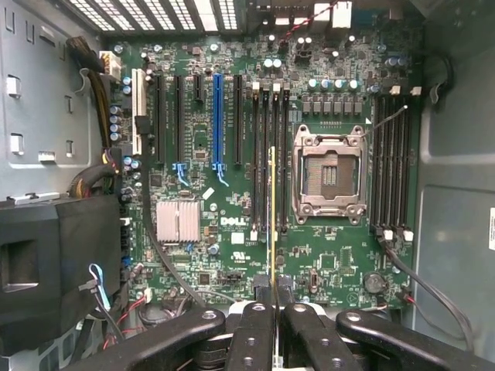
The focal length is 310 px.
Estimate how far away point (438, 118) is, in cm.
29.1
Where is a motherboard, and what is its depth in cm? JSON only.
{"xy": [281, 174], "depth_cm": 31.7}
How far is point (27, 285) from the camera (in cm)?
20.2
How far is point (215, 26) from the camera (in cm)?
29.5
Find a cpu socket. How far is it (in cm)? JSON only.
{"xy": [329, 161], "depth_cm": 31.4}
